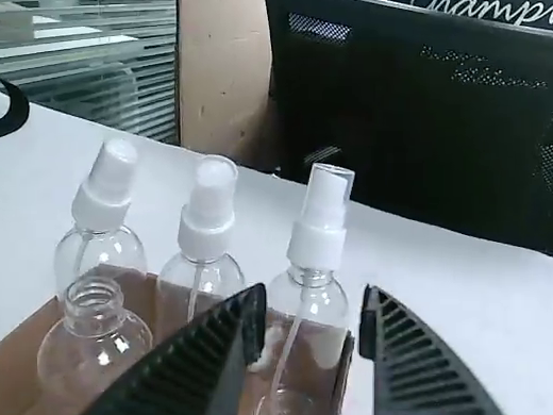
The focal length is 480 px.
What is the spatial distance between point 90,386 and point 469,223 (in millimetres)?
503

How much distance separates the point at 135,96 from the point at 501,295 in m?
0.932

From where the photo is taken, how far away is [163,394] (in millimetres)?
88

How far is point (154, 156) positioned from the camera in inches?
21.77

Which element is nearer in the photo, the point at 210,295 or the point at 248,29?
the point at 210,295

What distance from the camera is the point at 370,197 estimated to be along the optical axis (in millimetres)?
651

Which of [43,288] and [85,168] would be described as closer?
[43,288]

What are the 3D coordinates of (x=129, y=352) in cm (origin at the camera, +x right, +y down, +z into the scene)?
(-6.1, 6.0, 20.1)

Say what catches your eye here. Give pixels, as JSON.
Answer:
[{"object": "black mesh chair", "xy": [462, 127]}]

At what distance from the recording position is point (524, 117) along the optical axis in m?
0.475

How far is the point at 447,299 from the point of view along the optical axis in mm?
365

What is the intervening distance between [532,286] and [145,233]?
327mm

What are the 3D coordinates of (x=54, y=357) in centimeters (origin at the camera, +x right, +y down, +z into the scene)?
(-8.6, 5.8, 19.0)

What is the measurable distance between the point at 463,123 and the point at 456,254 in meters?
0.167

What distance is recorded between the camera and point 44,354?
192mm

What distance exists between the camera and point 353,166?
2.100 feet

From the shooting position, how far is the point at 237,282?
8.91 inches

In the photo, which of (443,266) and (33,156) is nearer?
(443,266)
